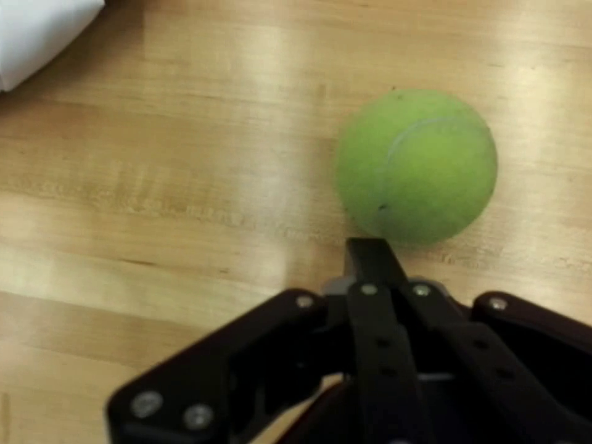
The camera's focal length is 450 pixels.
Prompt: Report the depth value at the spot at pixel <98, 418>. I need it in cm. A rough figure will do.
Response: 8 cm.

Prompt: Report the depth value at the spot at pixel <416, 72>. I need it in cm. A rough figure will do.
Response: 22 cm.

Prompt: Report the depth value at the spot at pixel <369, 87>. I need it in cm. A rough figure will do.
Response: 22 cm.

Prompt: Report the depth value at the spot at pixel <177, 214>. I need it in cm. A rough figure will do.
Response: 23 cm.

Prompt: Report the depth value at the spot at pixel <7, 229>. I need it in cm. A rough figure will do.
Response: 24 cm.

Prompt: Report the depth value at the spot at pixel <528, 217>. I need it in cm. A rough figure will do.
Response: 21 cm.

